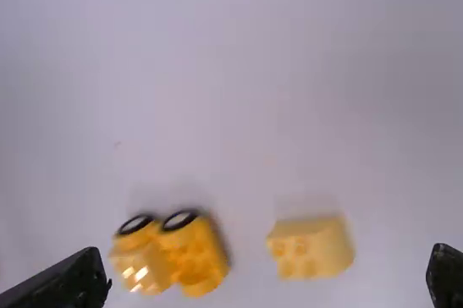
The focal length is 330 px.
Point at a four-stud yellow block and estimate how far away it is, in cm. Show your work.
Pixel: (311, 249)
Edges: (270, 251), (352, 245)
Apparent size = sqrt((352 - 270)^2 + (251 - 245)^2) = 82 px
Actual size ≈ 5.2 cm
Distance from the camera = focal length * actual size / apparent size = 330 * 5.2 / 82 = 20.9 cm
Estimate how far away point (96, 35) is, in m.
0.233
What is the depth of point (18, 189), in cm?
35.0
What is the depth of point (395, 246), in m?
0.199
